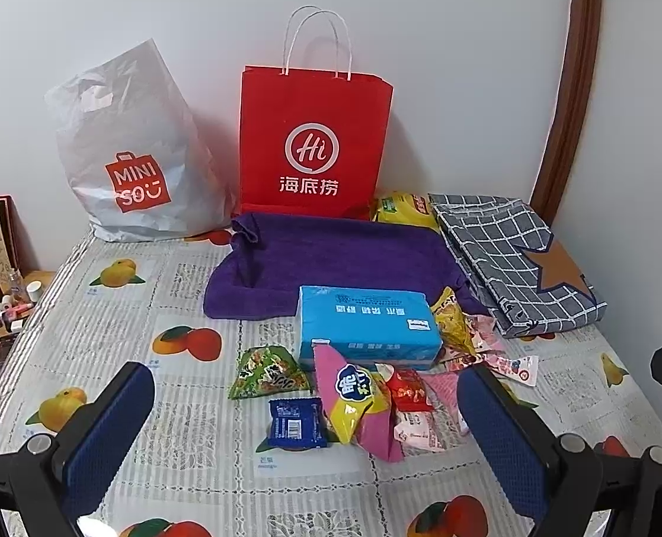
For the log: distance between the surface at [236, 90] and the surface at [230, 57]? Give it in centimeters. Leave out the unit.

6

Does the gap between the lens and the surface at [230, 57] exceed 36 cm? Reply YES or NO.

YES

Okay, the surface at [394, 382] versus the surface at [531, 283]: which one's closer to the camera?

surface at [394, 382]

Which one is closer to the lens, the surface at [423, 70] or the surface at [419, 417], in this image?

surface at [419, 417]

Distance of the surface at [236, 90] from camera < 100 cm? Reply YES or NO.

YES

